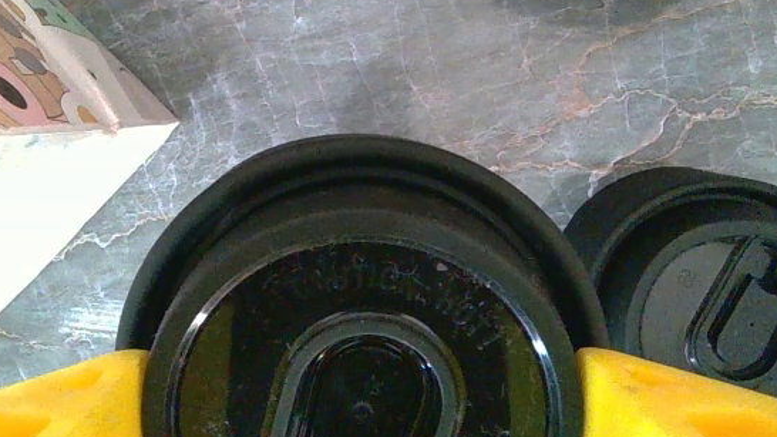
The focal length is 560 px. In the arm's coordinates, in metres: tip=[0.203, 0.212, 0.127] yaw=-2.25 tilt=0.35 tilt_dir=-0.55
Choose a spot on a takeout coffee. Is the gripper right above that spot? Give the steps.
Takeout coffee: pixel (357, 399)
Going straight down, the gripper lands at: (365, 376)
Offset right in the picture ~ -0.001 m
Offset up in the picture ~ -0.001 m
Picture right, in the arm's axes = (cos(yaw), sin(yaw)) = (cos(-2.25), sin(-2.25)) = (-0.628, -0.778)
Picture up, in the arm's axes = (-sin(yaw), cos(yaw)) = (0.778, -0.628)
Move = offset right * picture right + offset up * picture up = -0.001 * (-0.628, -0.778) + (-0.001) * (0.778, -0.628) = (0.000, 0.001) m
New position = tip + move = (0.203, 0.212) + (0.000, 0.001) = (0.203, 0.213) m
Length of the move = sqrt(0.000**2 + 0.001**2) = 0.001 m
Lined up (within 0.02 m)? 0.001 < 0.02, so yes
